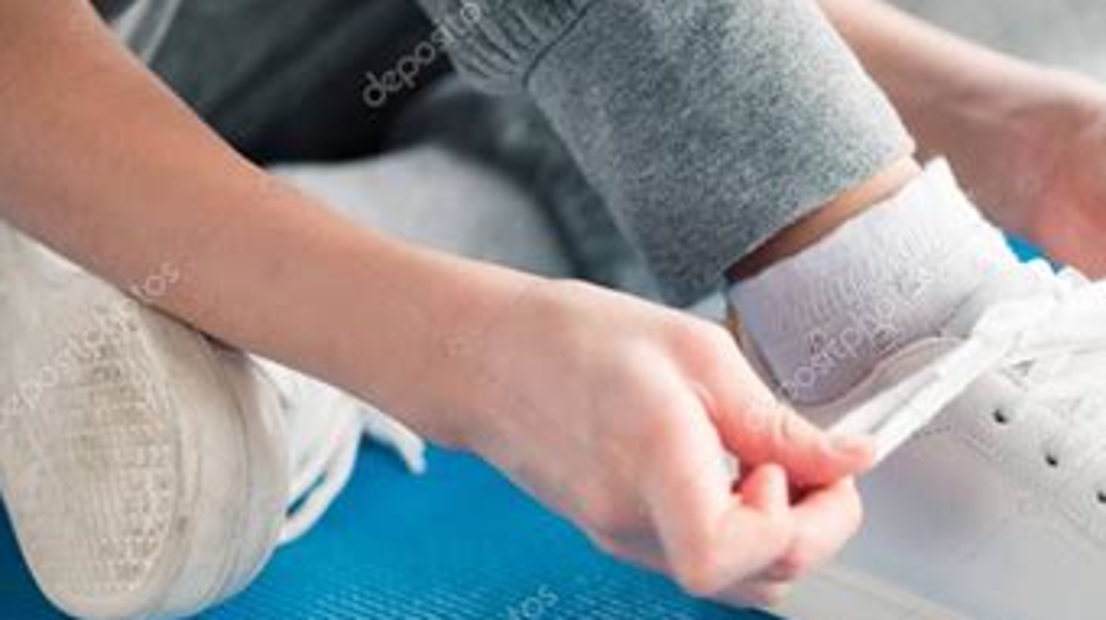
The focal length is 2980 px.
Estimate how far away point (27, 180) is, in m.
0.84
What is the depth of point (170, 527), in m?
0.85
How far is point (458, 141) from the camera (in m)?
1.11
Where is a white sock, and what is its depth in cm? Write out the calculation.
Location: (870, 287)
Edges: (760, 355), (981, 215)
Span in pixels = √((981 - 760)² + (355 - 215)²) = 262 px
True span ≈ 7.4 cm
Depth = focal length · true span / span in pixels = 2980 · 7.4 / 262 = 84.2 cm
